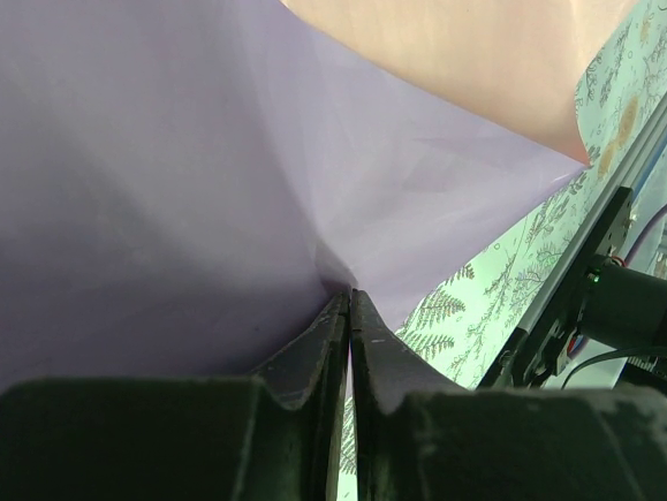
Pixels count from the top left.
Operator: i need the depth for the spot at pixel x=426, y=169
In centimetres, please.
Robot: 15.6 centimetres
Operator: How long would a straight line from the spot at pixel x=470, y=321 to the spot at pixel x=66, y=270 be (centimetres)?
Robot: 19.7 centimetres
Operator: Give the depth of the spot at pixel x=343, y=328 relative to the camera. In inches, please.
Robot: 4.7 inches
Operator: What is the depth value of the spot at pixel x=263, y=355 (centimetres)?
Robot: 13.5 centimetres
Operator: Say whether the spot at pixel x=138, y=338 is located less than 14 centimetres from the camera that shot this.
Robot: yes
